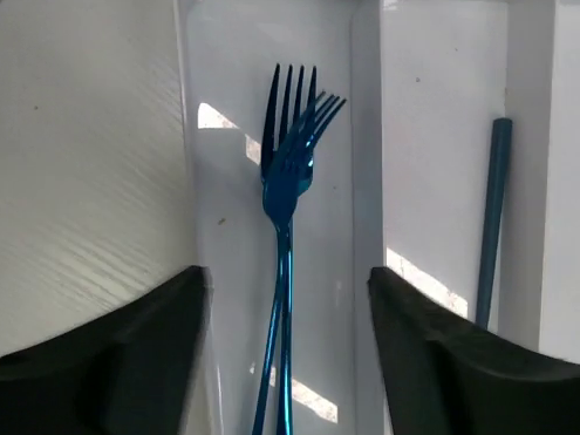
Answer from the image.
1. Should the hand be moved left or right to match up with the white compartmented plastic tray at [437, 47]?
right
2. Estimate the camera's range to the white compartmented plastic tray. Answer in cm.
21.1
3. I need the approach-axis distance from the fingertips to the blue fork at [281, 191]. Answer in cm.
5.7
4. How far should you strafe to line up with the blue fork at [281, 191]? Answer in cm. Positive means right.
-0.3
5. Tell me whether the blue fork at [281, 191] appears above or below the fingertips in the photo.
above
